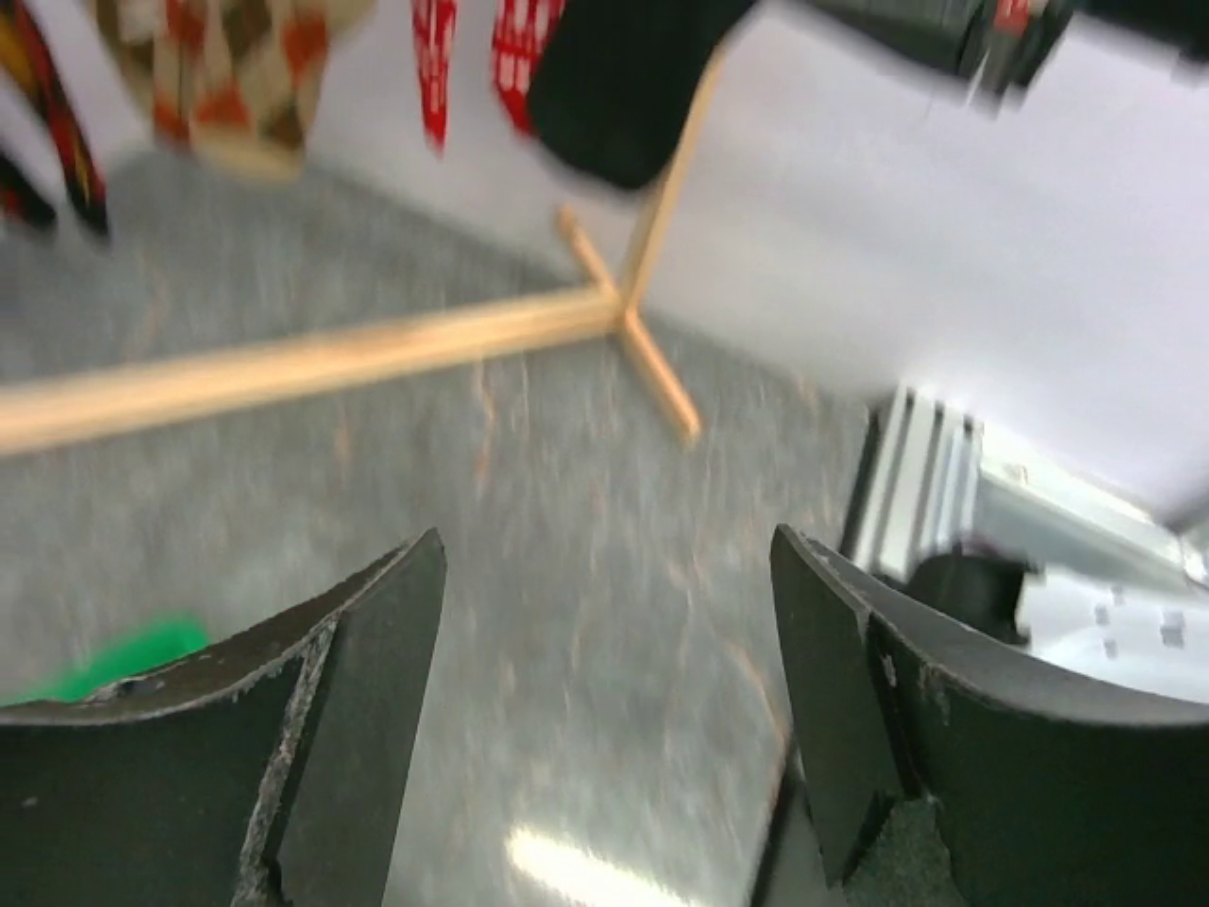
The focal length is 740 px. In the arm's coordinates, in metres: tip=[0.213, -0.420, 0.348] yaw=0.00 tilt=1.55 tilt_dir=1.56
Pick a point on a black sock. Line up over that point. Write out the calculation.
Black sock: at (624, 76)
Going straight down, the gripper lands at: (494, 856)
Offset right in the image ≈ 0.004 m
Offset up in the image ≈ 0.179 m
Image right, in the arm's axes = (cos(yaw), sin(yaw)) = (cos(0.00), sin(0.00)) = (1.000, 0.000)
Image up, in the arm's axes = (-sin(yaw), cos(yaw)) = (0.000, 1.000)
Move = offset right × image right + offset up × image up = 0.004 × (1.000, 0.000) + 0.179 × (0.000, 1.000) = (0.004, 0.179) m
Target = tip + move = (0.213, -0.420) + (0.004, 0.179) = (0.217, -0.241) m
Length of the move = √(0.004² + 0.179²) = 0.179 m
Lined up before moving (within 0.02 m)? 0.179 ≥ 0.02, so no
